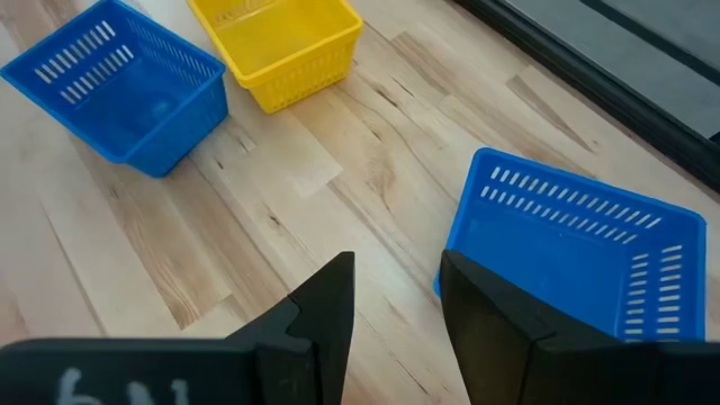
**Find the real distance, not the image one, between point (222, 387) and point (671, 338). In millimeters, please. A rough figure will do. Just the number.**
273

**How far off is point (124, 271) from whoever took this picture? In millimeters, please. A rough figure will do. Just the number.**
288

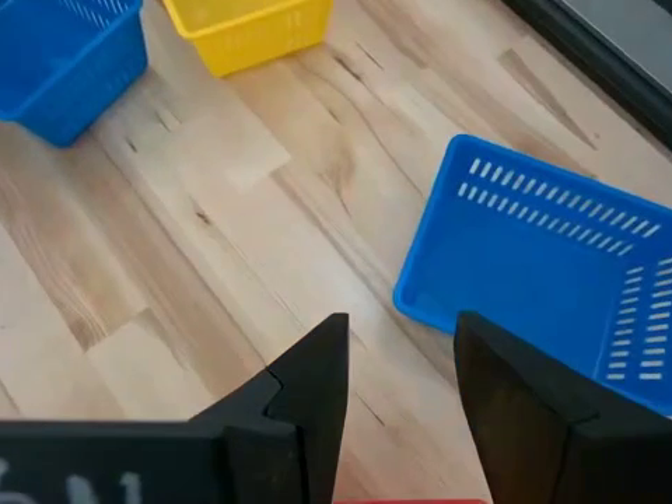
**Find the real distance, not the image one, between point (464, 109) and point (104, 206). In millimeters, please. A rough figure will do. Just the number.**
260

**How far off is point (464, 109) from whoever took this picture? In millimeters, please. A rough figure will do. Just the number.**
337

